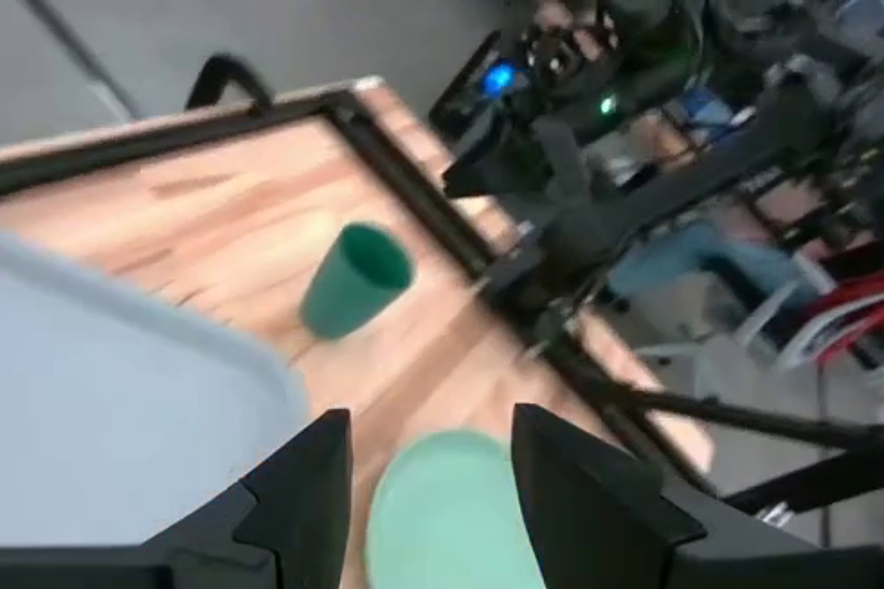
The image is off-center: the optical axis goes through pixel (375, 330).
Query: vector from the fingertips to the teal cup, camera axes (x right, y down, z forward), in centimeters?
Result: (-1.7, -5.3, 38.6)
